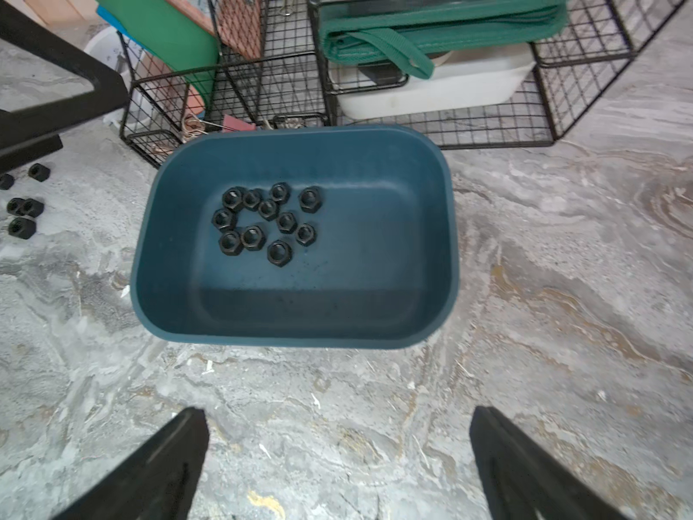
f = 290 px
Query: Work out how far the point at (294, 220) is from the point at (525, 71). [mm]
Result: 242
Query: Tell me the distance between the camera and the point at (547, 316). [mm]
Result: 252
Query: From where this photo was taken, how far away is the point at (205, 157)? [mm]
Result: 268
Query: Please report the distance between the lens and the point at (294, 220). [mm]
Result: 287
